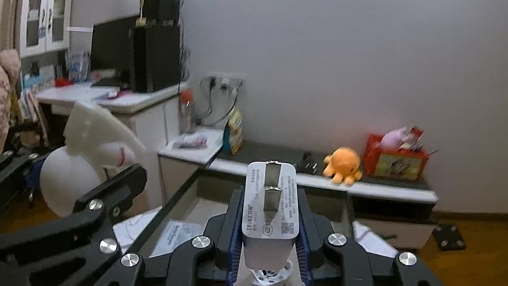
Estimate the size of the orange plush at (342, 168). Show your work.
Real size: about 16.2 cm
Edges: (341, 181), (345, 147)
Size in the image = sqrt((345 - 341)^2 + (181 - 147)^2) = 34 px
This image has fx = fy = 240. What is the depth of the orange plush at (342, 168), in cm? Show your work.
Distance from the camera = focal length * real size / size in the image = 240 * 16.2 / 34 = 114.4 cm
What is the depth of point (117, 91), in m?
1.147
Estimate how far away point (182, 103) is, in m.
1.301
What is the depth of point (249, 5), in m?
1.164
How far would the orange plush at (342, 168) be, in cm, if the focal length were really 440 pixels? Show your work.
Distance from the camera = focal length * real size / size in the image = 440 * 16.2 / 34 = 209.6 cm
